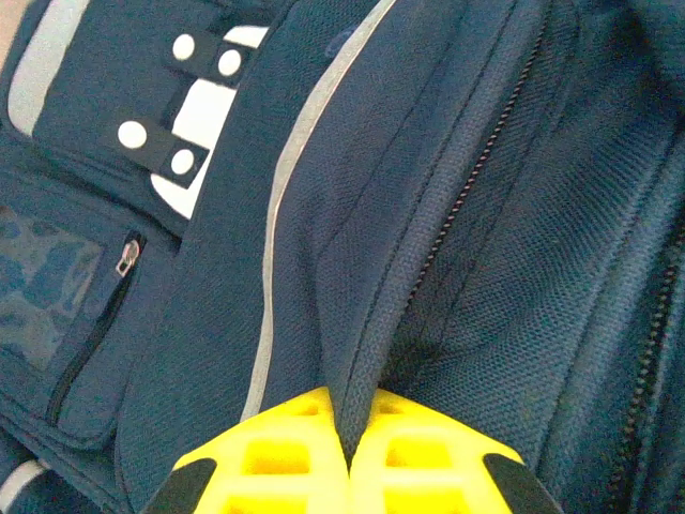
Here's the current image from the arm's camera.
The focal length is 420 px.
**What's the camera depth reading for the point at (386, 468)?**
The image puts the point at (386, 468) at a depth of 6.1 cm.

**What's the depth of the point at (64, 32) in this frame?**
The z-distance from the camera to the point at (64, 32) is 25.2 cm.

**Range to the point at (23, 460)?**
Seen from the camera, the point at (23, 460) lies at a depth of 23.0 cm.

